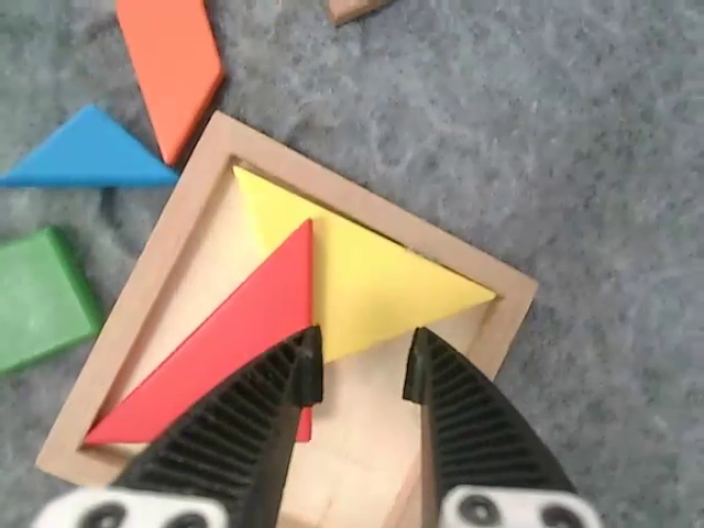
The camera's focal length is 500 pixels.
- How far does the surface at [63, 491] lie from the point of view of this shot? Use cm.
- 16.2 cm
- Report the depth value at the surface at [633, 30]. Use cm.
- 18.5 cm
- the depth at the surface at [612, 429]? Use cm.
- 19.1 cm
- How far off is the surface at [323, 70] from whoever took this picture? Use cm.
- 16.9 cm
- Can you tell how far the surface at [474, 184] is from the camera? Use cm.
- 17.9 cm
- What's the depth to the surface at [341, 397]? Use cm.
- 17.4 cm
